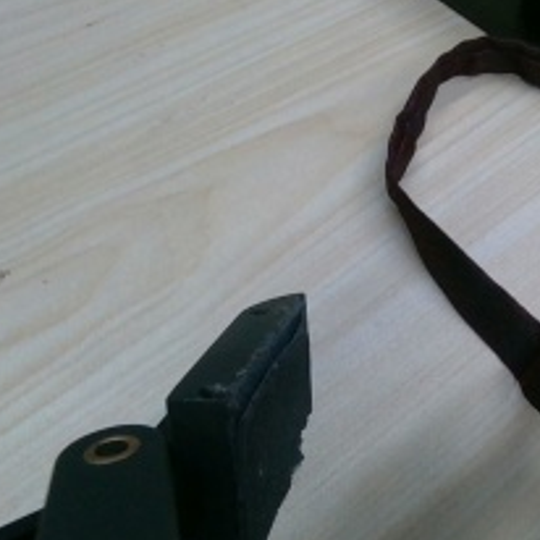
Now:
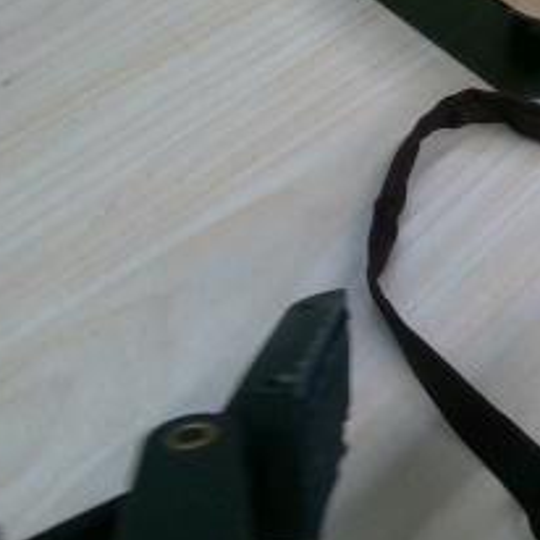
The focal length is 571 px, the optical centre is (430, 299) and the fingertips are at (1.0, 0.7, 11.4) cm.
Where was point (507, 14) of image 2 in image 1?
out of view
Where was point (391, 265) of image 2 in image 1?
[410, 175]
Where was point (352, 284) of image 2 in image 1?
[375, 187]
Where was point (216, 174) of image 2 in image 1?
[260, 100]
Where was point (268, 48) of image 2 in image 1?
[314, 9]
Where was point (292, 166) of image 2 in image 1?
[326, 97]
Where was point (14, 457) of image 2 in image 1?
[62, 304]
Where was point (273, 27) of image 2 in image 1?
out of view
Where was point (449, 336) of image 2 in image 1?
[457, 234]
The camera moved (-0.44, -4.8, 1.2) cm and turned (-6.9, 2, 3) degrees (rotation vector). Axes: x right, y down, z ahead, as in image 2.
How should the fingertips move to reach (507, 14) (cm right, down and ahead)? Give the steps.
Same point in image 1: out of view, so can't triangulate
Estimated depth ≈ 15.5 cm
Right of the camera = (x - centre x) × depth / focal length = (507 - 430) × 15.5 / 571 = 2.1 cm
Down from the camera = (y - centre y) × depth / focal length = (14 - 299) × 15.5 / 571 = -7.7 cm
Offset = (right, down, depth) - fingertips = (2.1, -7.7, 15.5) - (1.0, 0.7, 11.4) = (1.1, -8.4, 4.1) cm
If I closed now, would that point be between the fingertips? no
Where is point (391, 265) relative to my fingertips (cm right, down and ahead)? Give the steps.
Same point in image 1: (410, 175)
Lens distortion: small
With the camera's turn undone = (410, 175) rotated by (6.9, -2, -3) degrees = (380, 102)
Parallax in y = 102 - 265 = -163 px
Pixels from centre = 102 - 299 = -197 px
Depth = (focal length × move down - pixels from centre × move ahead) / parallax = (571 × (-4.8) - (-197) × 1.2) / (-163) = (-2740.8 - (-236.4)) / (-163) = -2504.4 / (-163) = 15.4 cm
Right of the camera = (x - centre x) × depth / focal length = (391 - 430) × 15.4 / 571 = -1.1 cm
Down from the camera = (y - centre y) × depth / focal length = (265 - 299) × 15.4 / 571 = -0.9 cm
Offset = (right, down, depth) - fingertips = (-1.1, -0.9, 15.4) - (1.0, 0.7, 11.4) = (-2.1, -1.6, 4.0) cm
If I closed now, would that point be between the fingertips? no
